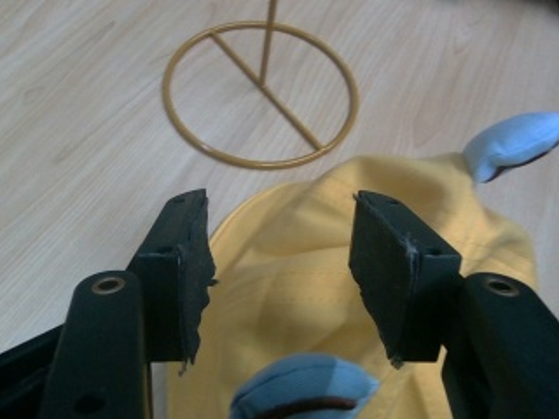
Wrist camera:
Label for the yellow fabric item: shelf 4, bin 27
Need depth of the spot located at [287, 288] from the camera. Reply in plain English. The camera's distance to the spot located at [287, 288] comes out to 0.149 metres.
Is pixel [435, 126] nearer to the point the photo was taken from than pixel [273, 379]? no
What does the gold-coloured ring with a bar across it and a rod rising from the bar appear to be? It appears to be the round base of a metal stand.
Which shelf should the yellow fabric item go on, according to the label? The yellow fabric item should go on shelf 4.
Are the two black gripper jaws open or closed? Open, with a gap between them
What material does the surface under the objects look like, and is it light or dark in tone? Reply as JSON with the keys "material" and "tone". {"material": "wood", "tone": "light"}
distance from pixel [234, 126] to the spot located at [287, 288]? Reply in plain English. The distance separating pixel [234, 126] and the spot located at [287, 288] is roughly 0.179 metres.
